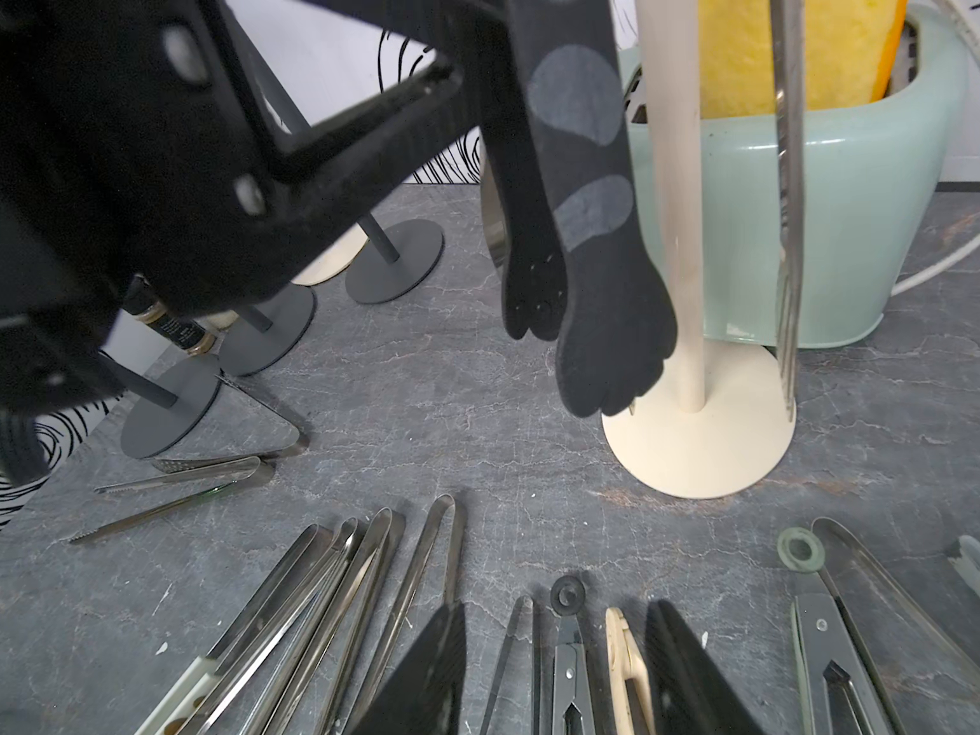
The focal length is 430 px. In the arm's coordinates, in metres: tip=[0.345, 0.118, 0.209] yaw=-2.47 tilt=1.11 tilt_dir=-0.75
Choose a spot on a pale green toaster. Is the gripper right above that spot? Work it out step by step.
Pale green toaster: pixel (833, 219)
Spot straight below the gripper: (650, 680)
Gap right in the image ≈ 0.134 m
Gap up in the image ≈ 0.186 m
Image right, in the arm's axes = (cos(yaw), sin(yaw)) = (cos(-2.47), sin(-2.47)) = (-0.783, -0.622)
Image up, in the arm's axes = (-sin(yaw), cos(yaw)) = (0.622, -0.783)
Move = gap right × image right + gap up × image up = 0.134 × (-0.783, -0.622) + 0.186 × (0.622, -0.783) = (0.011, -0.229) m
Target = tip + move = (0.345, 0.118) + (0.011, -0.229) = (0.356, -0.111) m
Length of the move = √(0.011² + (-0.229)²) = 0.229 m
Lined up (within 0.02 m)? 0.229 ≥ 0.02, so no
